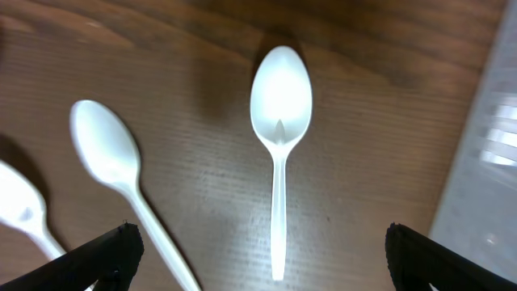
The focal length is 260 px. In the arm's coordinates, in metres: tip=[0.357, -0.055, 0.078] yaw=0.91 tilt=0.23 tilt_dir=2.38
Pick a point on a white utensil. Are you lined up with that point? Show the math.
White utensil: at (280, 104)
Going straight down, the gripper lands at: (256, 165)
Gap right in the image ≈ 0.014 m
Gap up in the image ≈ 0.042 m
Image right, in the arm's axes = (cos(yaw), sin(yaw)) = (cos(0.91), sin(0.91)) = (0.614, 0.790)
Image up, in the arm's axes = (-sin(yaw), cos(yaw)) = (-0.790, 0.614)
Move = gap right × image right + gap up × image up = 0.014 × (0.614, 0.790) + 0.042 × (-0.790, 0.614) = (-0.025, 0.037) m
Target = tip + move = (0.357, -0.055) + (-0.025, 0.037) = (0.332, -0.018) m
Distance to move = √((-0.025)² + 0.037²) = 0.045 m
Lined up (within 0.02 m)? 0.045 ≥ 0.02, so no
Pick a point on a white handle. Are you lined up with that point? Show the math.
White handle: at (279, 225)
Going straight down, the gripper lands at: (256, 165)
Gap right in the image ≈ 0.017 m
Gap up in the image ≈ -0.046 m
Image right, in the arm's axes = (cos(yaw), sin(yaw)) = (cos(0.91), sin(0.91)) = (0.614, 0.790)
Image up, in the arm's axes = (-sin(yaw), cos(yaw)) = (-0.790, 0.614)
Move = gap right × image right + gap up × image up = 0.017 × (0.614, 0.790) + (-0.046) × (-0.790, 0.614) = (0.047, -0.015) m
Target = tip + move = (0.357, -0.055) + (0.047, -0.015) = (0.404, -0.070) m
Distance to move = √(0.047² + (-0.015)²) = 0.049 m
Lined up (within 0.02 m)? 0.049 ≥ 0.02, so no
